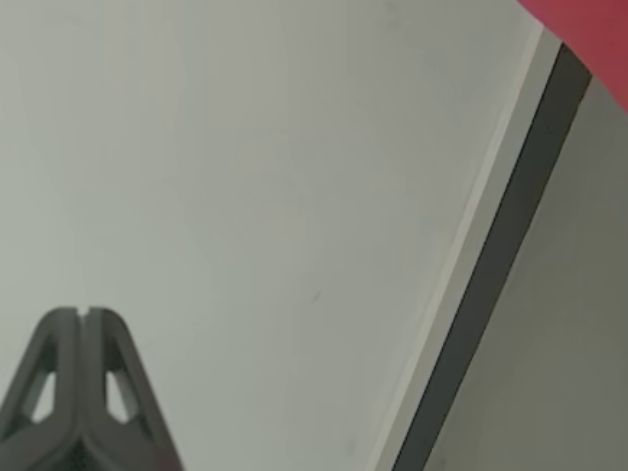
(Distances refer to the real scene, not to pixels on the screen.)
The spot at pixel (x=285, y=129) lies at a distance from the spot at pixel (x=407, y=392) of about 13.8in.
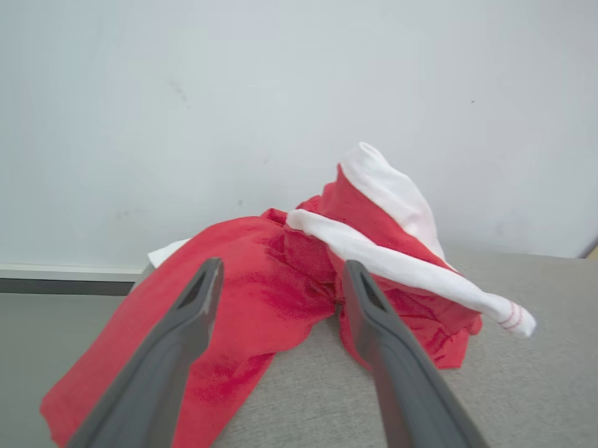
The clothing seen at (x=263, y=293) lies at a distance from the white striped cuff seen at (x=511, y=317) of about 5.8in.
